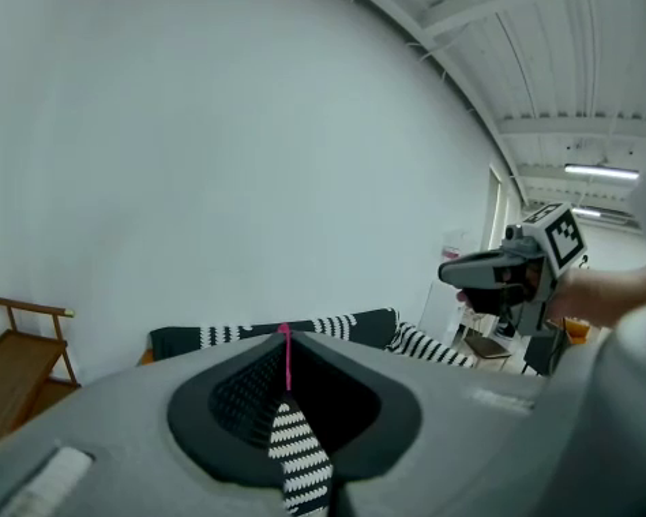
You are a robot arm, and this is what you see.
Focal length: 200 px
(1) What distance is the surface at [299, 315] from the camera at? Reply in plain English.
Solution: The camera is separated from the surface at [299, 315] by 125.3 centimeters.
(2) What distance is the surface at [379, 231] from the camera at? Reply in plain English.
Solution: The camera is separated from the surface at [379, 231] by 154.6 centimeters.
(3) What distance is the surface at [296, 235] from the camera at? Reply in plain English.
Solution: The camera is separated from the surface at [296, 235] by 114.2 centimeters.
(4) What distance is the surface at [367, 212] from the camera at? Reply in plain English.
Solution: The camera is separated from the surface at [367, 212] by 144.1 centimeters.
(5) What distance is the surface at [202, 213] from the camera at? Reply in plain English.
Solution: The camera is separated from the surface at [202, 213] by 81.5 centimeters.
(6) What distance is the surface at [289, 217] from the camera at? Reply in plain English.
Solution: The camera is separated from the surface at [289, 217] by 109.6 centimeters.
